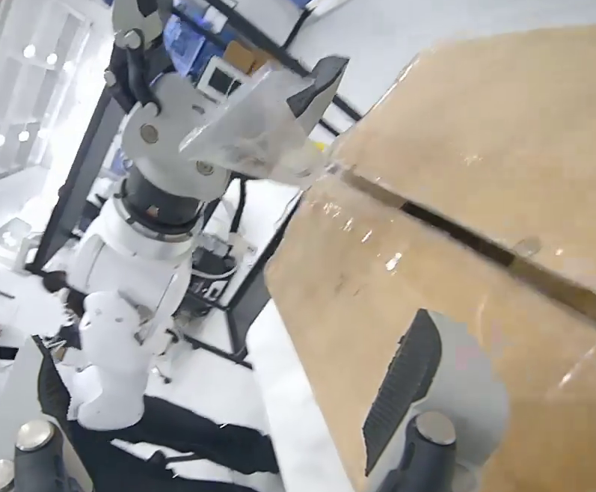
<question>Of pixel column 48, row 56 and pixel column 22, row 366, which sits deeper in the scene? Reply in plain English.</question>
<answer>Pixel column 48, row 56, I'd say.</answer>
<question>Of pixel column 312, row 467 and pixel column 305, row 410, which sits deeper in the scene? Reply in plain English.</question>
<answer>Pixel column 305, row 410, I'd say.</answer>
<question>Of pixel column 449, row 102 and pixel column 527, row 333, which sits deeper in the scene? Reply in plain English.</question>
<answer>Pixel column 449, row 102, I'd say.</answer>
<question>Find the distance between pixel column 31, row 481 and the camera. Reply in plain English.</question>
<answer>Pixel column 31, row 481 sits about 5.6 cm away.</answer>
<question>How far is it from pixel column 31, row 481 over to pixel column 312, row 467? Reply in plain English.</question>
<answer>~41.6 cm</answer>
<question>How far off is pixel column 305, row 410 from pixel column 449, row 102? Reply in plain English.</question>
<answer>Around 38.3 cm, point to point.</answer>
